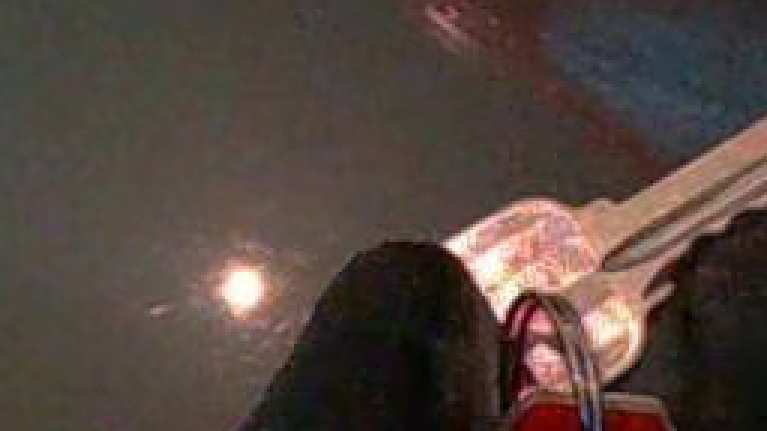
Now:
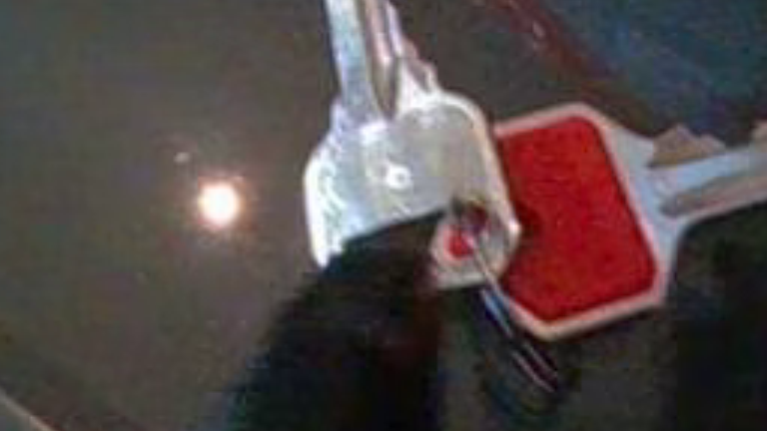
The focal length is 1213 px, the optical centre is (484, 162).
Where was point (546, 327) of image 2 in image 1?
moved
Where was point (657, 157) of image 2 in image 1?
moved
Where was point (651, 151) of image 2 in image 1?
moved
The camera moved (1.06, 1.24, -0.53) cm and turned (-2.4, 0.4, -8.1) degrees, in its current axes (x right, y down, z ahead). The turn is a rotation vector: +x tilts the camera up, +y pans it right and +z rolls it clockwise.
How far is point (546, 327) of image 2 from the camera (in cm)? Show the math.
In image 1: it moved, so can't triangulate
Estimated depth ≈ 11.0 cm
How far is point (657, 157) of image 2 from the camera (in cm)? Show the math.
In image 1: it moved, so can't triangulate
Estimated depth ≈ 11.9 cm
